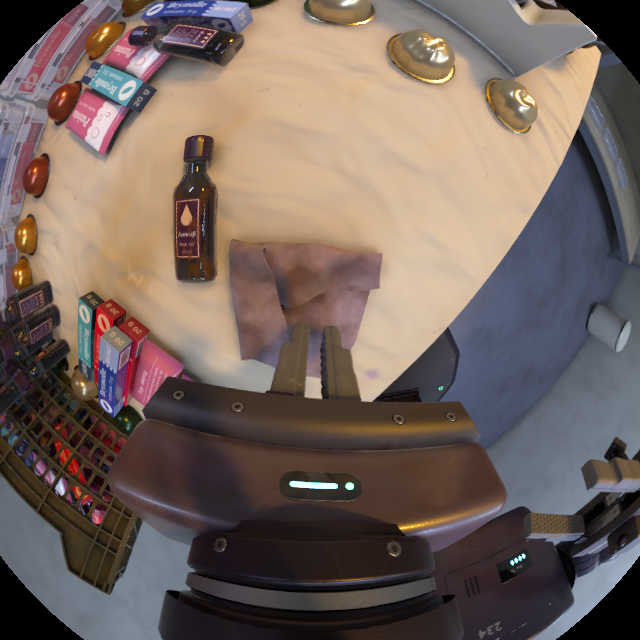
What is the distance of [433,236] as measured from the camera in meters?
0.152

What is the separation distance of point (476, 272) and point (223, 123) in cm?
22.1

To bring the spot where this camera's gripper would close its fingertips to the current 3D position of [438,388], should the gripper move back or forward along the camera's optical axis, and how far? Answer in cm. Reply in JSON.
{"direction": "forward", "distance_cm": 66.6}

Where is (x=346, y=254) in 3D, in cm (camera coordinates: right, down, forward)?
(1.7, -4.2, 14.8)

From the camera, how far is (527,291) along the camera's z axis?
93.2cm

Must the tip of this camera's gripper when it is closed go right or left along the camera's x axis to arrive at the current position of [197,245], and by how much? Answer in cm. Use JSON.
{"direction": "left", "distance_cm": 7.5}

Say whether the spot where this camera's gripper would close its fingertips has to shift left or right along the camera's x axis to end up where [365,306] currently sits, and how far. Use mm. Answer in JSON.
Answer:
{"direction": "right", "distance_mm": 36}

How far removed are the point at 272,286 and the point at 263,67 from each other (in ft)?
0.549

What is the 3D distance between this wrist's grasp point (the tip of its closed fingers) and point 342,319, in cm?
2.7

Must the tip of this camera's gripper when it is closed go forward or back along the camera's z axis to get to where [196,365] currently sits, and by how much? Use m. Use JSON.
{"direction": "forward", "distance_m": 0.034}

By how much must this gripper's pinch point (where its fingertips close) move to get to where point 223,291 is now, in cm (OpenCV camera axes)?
(-6.9, -3.3, 0.5)

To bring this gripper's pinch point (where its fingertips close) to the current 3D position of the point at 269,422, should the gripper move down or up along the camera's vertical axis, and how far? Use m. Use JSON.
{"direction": "down", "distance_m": 0.018}

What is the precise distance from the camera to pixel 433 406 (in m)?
0.075

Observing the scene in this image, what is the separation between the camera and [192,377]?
0.203m

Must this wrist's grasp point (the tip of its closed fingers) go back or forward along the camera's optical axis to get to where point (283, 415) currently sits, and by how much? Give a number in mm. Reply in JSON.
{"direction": "back", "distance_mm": 97}

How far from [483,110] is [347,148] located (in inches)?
4.99

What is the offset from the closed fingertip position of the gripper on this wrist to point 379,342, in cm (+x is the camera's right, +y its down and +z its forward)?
(5.1, 0.6, 2.4)

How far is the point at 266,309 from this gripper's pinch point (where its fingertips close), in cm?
3.9

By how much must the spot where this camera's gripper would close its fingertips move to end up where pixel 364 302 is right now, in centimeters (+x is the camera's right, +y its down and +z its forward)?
(3.6, -2.4, 0.8)

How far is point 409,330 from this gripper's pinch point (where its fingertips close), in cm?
7.8
